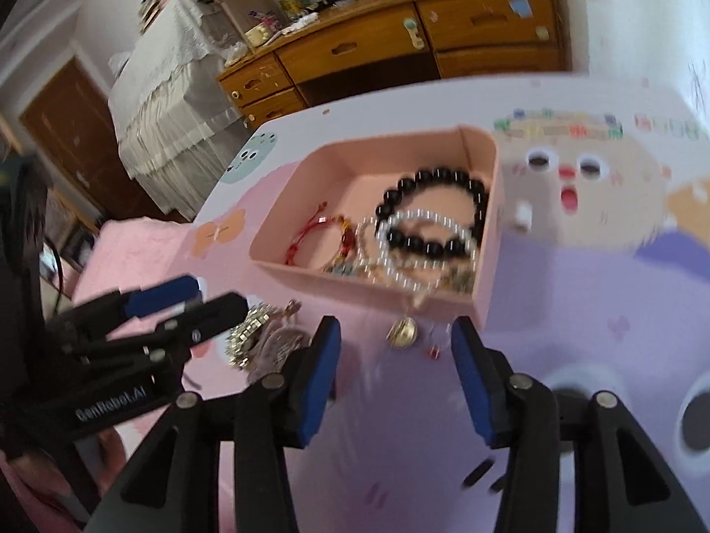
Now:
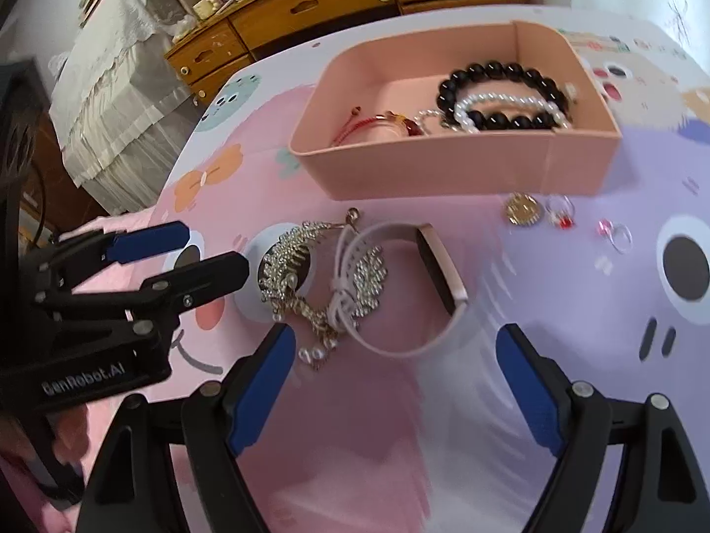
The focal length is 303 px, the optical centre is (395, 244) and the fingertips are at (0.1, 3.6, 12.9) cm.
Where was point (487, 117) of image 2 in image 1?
[407, 237]
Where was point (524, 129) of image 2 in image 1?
[429, 259]
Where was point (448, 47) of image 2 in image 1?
[406, 149]
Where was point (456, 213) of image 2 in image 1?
[361, 322]
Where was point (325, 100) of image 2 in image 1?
[288, 205]
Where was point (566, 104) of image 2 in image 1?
[483, 229]
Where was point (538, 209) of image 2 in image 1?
[415, 336]
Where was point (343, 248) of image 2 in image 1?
[266, 338]
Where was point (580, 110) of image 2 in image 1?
[485, 242]
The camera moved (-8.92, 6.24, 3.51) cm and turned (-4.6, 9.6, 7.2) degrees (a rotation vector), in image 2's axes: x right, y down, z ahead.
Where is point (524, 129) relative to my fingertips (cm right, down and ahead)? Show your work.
In image 1: (429, 259)
Lens distortion: too large to triangulate
Depth ≈ 16.5 cm
Right of the camera ≈ 8.0 cm
Down from the camera ≈ -7.1 cm
From the fingertips = (right, down, depth) - fingertips = (8.0, -7.1, 16.5) - (0.1, 3.6, 12.9) = (7.9, -10.7, 3.6) cm
Is that point where the fingertips would close? no
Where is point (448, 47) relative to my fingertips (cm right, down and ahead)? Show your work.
In image 1: (406, 149)
Lens distortion: too large to triangulate
Depth ≈ 20.0 cm
Right of the camera ≈ 4.2 cm
Down from the camera ≈ -15.6 cm
From the fingertips = (right, down, depth) - fingertips = (4.2, -15.6, 20.0) - (0.1, 3.6, 12.9) = (4.1, -19.2, 7.1) cm
Is that point where the fingertips would close? no
